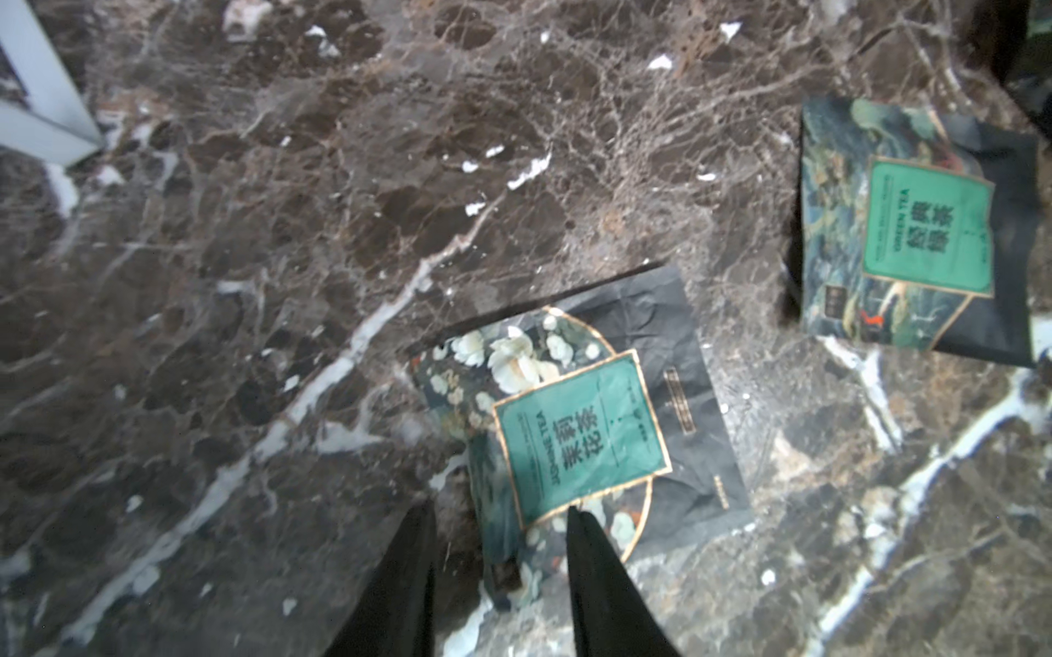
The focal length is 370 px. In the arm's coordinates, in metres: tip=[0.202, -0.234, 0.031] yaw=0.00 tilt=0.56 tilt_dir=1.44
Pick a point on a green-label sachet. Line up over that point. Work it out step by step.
Green-label sachet: at (581, 431)
Where the gripper would land: (512, 502)
Gap right in the image ~ 0.021 m
Gap up in the image ~ 0.019 m
Image right, in the arm's axes = (cos(yaw), sin(yaw)) = (cos(0.00), sin(0.00)) = (1.000, 0.000)
Image up, in the arm's axes = (-sin(yaw), cos(yaw)) = (0.000, 1.000)
Move = gap right * image right + gap up * image up = 0.021 * (1.000, 0.000) + 0.019 * (0.000, 1.000) = (0.021, 0.019) m
Goal = tip + move = (0.202, -0.234) + (0.021, 0.019) = (0.223, -0.215) m
Distance to move = sqrt(0.021**2 + 0.019**2) = 0.028 m
Already lined up (within 0.02 m)? 0.028 >= 0.02, so no
